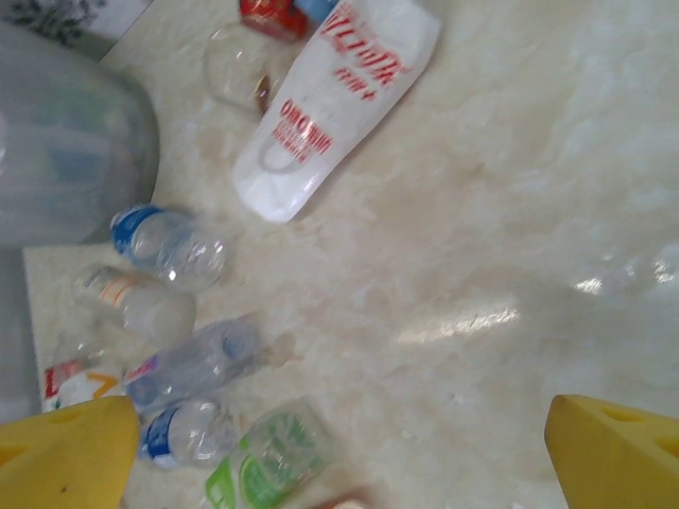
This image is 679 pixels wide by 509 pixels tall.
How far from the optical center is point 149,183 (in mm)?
470

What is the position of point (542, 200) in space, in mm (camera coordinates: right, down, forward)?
(124, -36, 254)

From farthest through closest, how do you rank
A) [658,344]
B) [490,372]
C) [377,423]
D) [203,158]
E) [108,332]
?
[108,332], [203,158], [377,423], [490,372], [658,344]

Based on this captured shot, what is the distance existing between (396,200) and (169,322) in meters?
0.257

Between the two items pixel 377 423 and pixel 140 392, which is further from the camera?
pixel 140 392

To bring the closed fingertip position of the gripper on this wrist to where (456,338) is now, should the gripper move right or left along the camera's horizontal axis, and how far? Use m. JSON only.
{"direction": "right", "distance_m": 0.079}

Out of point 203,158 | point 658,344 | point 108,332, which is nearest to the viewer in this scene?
point 658,344

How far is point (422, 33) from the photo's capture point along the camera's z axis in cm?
27.3

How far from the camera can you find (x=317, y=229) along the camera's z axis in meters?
0.348

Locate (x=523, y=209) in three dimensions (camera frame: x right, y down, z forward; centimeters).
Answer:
(11.5, -3.1, 26.0)

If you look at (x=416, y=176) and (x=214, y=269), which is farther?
(x=214, y=269)

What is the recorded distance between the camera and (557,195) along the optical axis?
0.250m

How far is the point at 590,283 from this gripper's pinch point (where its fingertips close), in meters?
0.207

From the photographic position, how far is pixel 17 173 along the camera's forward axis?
35.3 centimetres

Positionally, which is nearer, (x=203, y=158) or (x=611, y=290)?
(x=611, y=290)

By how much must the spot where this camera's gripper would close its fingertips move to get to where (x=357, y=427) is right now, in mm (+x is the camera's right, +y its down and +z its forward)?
(13, 97, 233)

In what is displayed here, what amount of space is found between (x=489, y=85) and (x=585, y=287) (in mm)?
141

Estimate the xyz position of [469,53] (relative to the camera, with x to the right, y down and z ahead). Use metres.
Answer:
(0.087, -0.138, 0.279)

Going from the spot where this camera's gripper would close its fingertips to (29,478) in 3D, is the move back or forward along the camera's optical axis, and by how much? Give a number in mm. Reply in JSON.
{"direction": "back", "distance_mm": 31}

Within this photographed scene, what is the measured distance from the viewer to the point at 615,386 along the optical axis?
0.763 feet

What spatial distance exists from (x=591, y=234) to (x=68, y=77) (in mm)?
458

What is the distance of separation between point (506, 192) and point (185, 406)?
0.323 meters

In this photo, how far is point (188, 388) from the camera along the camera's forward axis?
14.93 inches

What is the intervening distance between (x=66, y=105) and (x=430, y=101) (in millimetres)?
331

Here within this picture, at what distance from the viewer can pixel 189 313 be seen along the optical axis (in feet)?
1.408

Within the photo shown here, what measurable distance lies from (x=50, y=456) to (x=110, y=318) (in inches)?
16.57

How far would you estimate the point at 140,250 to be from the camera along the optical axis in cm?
38.6
